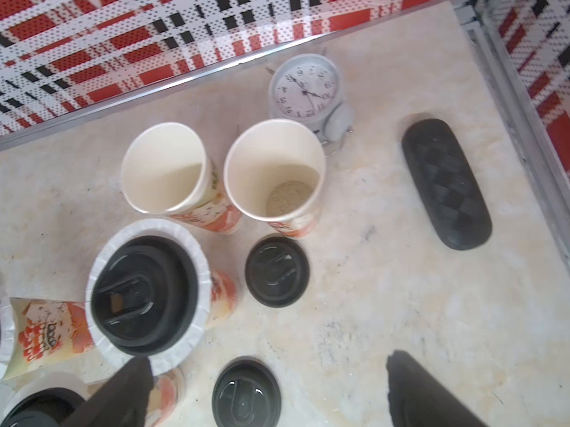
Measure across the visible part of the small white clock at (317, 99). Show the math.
Real size ≈ 13.3 cm
Opposite edges: (275, 72), (352, 121)
Apparent size = √((352 - 275)² + (121 - 72)²) = 91 px
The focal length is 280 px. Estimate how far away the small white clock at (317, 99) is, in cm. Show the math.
Depth = focal length × real size / apparent size = 280 × 13.3 / 91 = 40.9 cm
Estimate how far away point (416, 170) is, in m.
0.36
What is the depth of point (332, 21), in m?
0.48
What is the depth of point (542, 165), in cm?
38.1
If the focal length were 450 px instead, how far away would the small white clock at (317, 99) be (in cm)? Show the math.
Depth = focal length × real size / apparent size = 450 × 13.3 / 91 = 65.8 cm
